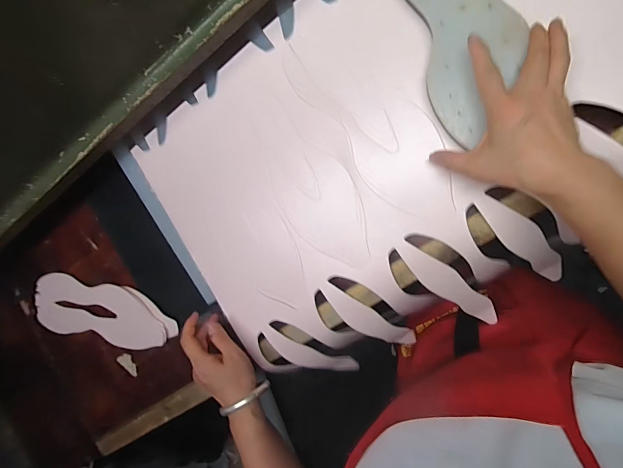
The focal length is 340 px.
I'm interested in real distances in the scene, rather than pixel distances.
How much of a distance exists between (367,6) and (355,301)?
35.3cm

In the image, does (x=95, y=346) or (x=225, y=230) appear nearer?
(x=225, y=230)

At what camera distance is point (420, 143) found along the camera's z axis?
39.3 cm

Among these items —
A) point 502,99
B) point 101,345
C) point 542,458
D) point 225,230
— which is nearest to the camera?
point 542,458

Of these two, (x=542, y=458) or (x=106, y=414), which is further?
(x=106, y=414)

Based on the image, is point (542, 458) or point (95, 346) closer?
point (542, 458)

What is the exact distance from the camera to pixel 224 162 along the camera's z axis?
469mm

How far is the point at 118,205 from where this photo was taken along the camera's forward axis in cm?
53.2

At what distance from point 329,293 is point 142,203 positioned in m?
0.31

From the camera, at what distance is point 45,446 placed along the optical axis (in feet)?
2.05

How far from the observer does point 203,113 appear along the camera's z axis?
47.2 cm

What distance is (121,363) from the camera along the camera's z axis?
0.57 metres

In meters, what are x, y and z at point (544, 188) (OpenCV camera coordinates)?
(0.200, -0.039, 0.295)

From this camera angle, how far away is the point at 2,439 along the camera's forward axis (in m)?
0.78

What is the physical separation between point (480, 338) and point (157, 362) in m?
0.49

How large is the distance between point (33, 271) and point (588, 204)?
2.609 ft

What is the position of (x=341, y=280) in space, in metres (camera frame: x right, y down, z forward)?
(0.039, 0.060, 0.444)

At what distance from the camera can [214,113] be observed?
0.47m

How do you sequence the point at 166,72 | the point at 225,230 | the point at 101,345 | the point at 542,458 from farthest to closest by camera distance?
the point at 101,345, the point at 225,230, the point at 166,72, the point at 542,458

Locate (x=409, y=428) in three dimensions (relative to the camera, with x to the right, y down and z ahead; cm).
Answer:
(7.4, 14.7, 26.0)

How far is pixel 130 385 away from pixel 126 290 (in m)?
0.17

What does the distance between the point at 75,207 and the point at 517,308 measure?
68.5cm

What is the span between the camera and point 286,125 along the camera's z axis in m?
0.43
